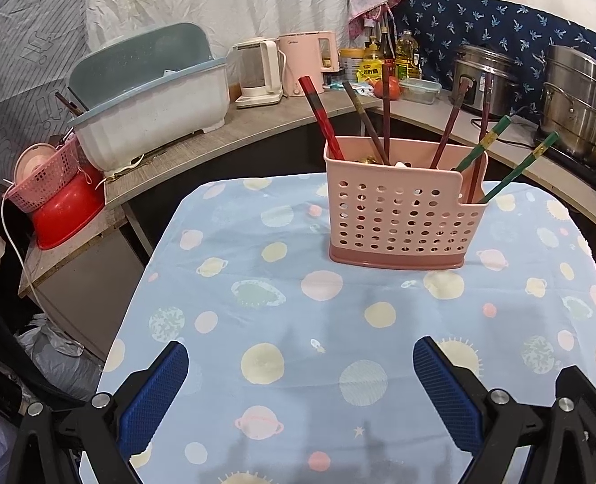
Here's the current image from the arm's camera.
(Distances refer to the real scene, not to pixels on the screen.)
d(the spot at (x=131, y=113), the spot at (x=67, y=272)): 395 millimetres
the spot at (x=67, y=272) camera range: 485 millimetres
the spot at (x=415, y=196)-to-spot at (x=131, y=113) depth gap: 216 millimetres
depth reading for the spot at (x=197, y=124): 608 millimetres
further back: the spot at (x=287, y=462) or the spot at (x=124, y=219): the spot at (x=124, y=219)
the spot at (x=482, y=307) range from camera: 271 millimetres
